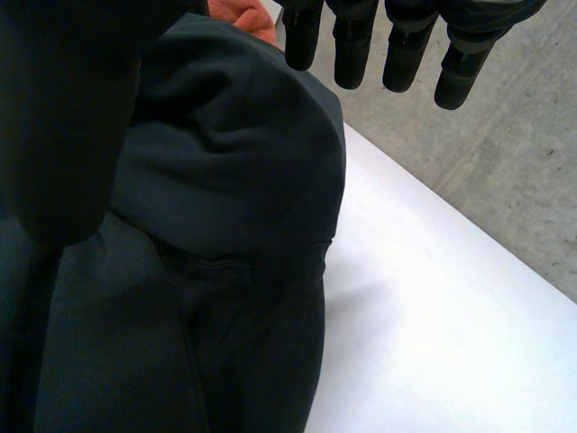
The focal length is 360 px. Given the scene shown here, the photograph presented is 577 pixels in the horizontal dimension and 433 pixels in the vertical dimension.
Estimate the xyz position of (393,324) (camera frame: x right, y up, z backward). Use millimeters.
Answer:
(81, -83, -266)

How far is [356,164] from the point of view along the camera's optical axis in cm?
55.8

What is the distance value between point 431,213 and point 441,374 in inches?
12.91

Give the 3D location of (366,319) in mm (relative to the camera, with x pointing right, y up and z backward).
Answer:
(59, -77, -257)

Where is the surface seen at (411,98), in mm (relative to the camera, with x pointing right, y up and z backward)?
(239, 217, -669)

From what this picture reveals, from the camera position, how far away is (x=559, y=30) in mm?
508

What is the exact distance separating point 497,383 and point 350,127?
22.92 inches

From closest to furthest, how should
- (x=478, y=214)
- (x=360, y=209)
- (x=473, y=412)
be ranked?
(x=473, y=412), (x=360, y=209), (x=478, y=214)

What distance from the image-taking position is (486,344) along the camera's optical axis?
29.9 centimetres

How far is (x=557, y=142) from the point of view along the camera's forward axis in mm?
518

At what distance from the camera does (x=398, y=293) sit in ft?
0.991

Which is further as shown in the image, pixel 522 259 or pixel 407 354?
pixel 522 259

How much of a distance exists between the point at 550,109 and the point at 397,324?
465 millimetres

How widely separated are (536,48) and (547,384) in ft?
1.583

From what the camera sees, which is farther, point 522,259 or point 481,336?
point 522,259

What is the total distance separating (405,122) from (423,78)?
8.3 centimetres

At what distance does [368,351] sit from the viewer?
23.3 cm

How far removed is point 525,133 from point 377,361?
49.6 centimetres

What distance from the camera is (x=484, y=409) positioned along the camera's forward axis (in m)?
0.235

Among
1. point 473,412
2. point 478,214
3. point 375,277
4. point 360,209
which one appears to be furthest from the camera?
point 478,214

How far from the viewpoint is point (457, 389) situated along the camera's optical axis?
9.44 inches

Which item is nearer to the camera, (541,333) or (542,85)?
(541,333)

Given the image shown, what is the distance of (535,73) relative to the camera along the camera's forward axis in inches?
20.86
